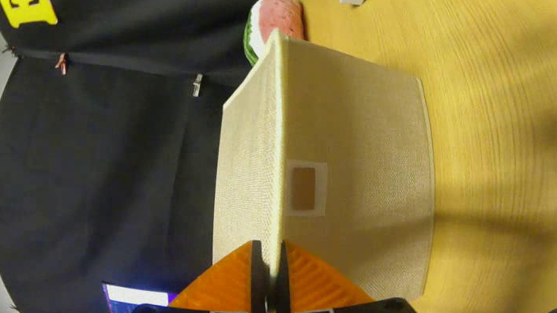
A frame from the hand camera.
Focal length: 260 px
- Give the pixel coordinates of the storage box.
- column 359, row 175
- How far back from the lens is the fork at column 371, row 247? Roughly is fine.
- I can't see the fork here.
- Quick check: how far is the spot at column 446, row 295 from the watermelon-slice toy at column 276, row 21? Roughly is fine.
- Roughly 600 mm in a straight line.
